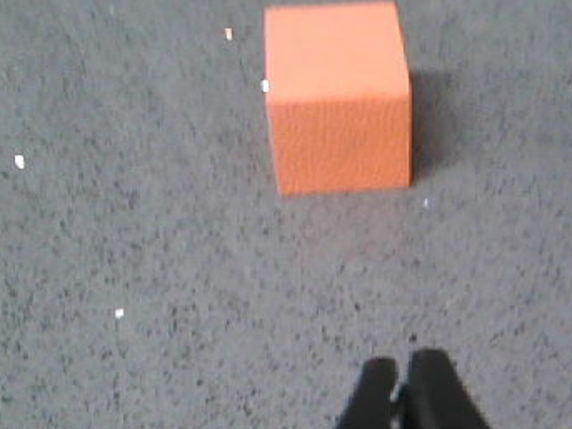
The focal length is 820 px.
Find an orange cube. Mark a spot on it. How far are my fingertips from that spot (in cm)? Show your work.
Where the fingertips would meet: pixel (424, 418), depth ≈ 11.7 cm
Orange cube: pixel (339, 90), depth ≈ 33.2 cm
Forward = object depth − fingertip depth = 33.2 − 11.7 = 21.5 cm
Right of the fingertips ≈ -2.9 cm
Down from the fingertips ≈ -7.3 cm
Distance = √(forward² + right² + down²) = √(21.5² + (-2.9)² + (-7.3)²) = 22.9 cm
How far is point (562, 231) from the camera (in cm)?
36.2
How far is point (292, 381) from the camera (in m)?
0.314
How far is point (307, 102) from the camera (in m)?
0.331
